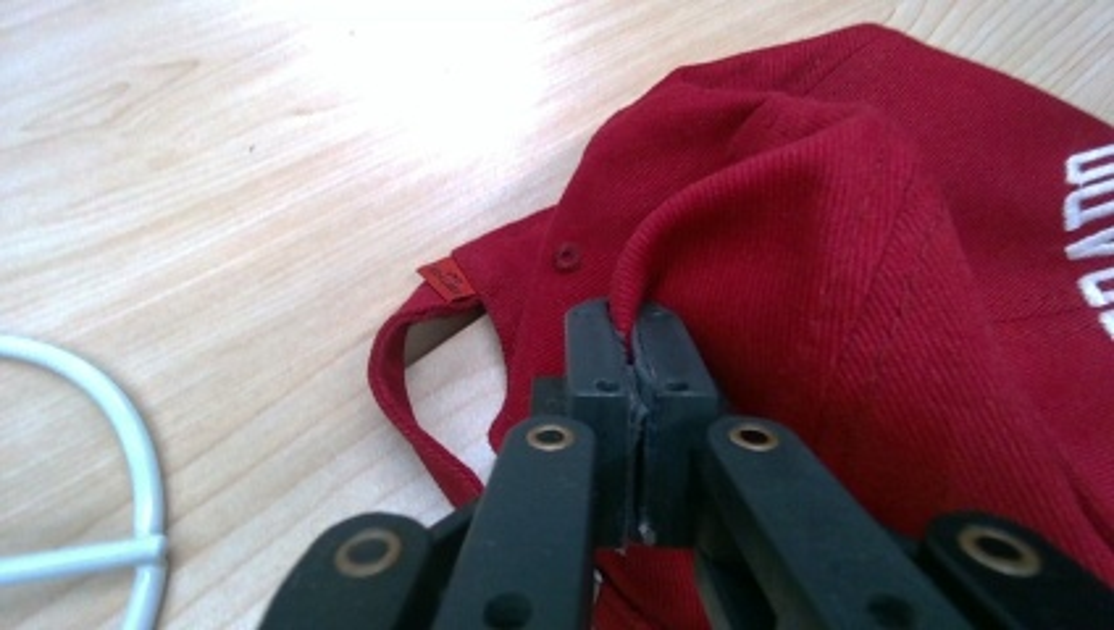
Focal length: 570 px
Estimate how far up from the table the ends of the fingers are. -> 4.0 centimetres
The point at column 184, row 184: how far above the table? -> 0.0 centimetres
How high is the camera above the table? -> 14.1 centimetres
